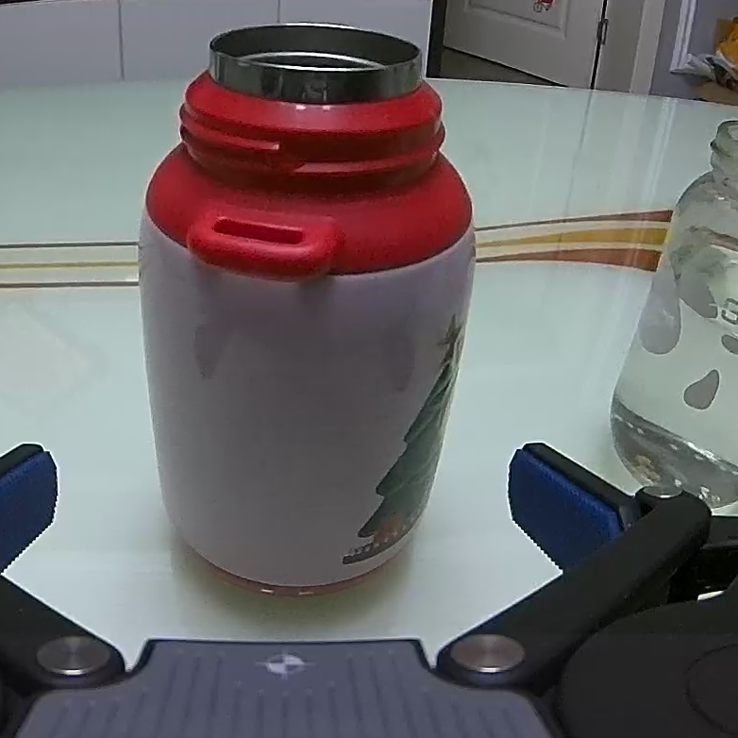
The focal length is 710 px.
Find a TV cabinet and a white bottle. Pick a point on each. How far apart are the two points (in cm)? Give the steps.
TV cabinet: at (86, 25), depth ≈ 149.3 cm
White bottle: at (309, 349), depth ≈ 13.2 cm
Offset in the image plane ≈ 72.8 cm
Depth offset = 149.3 - 13.2 = 136.1 cm
Straight-line distance = √(offset in the image plane² + depth offset²) = √(72.8² + 136.1²) = 154.3 cm
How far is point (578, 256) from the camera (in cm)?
36.1
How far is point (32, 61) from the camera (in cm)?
152.4
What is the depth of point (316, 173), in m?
0.126
